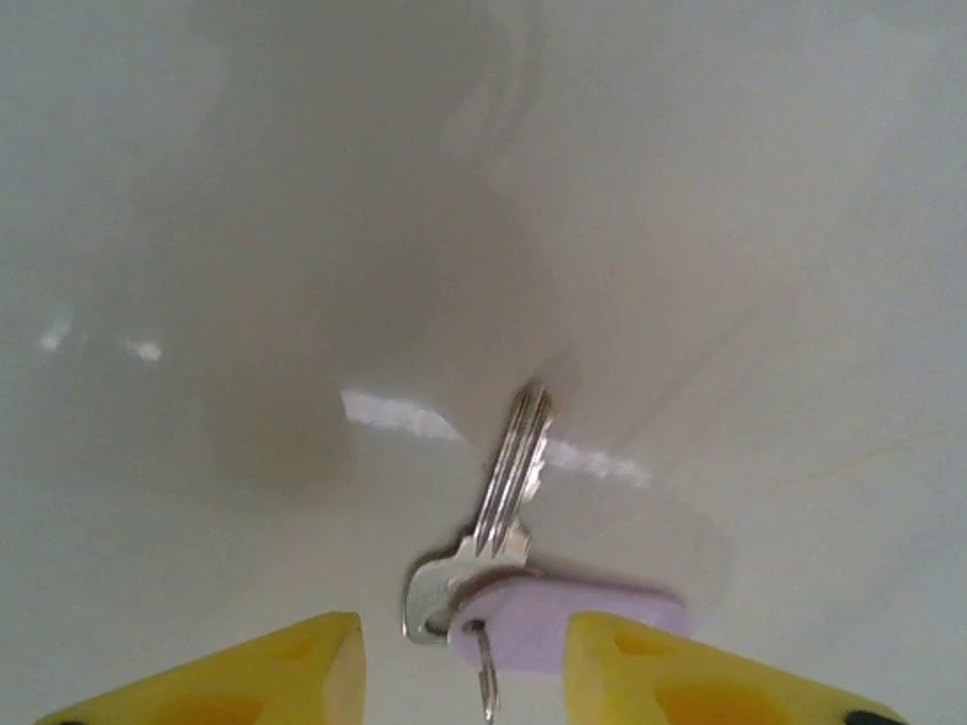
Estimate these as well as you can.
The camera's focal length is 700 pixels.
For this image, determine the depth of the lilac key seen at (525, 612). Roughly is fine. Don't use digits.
twelve centimetres
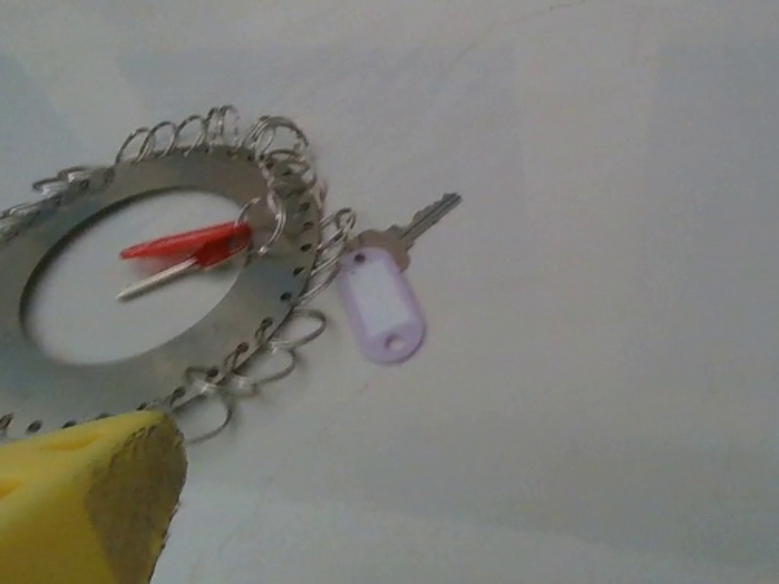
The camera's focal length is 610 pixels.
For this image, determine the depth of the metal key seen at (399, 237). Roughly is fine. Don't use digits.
twenty-three centimetres
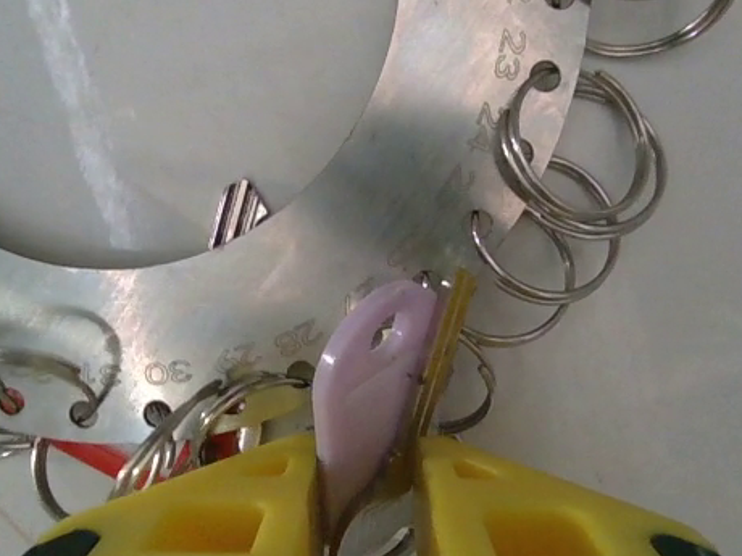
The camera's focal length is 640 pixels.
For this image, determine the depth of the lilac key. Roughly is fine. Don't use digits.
eight centimetres
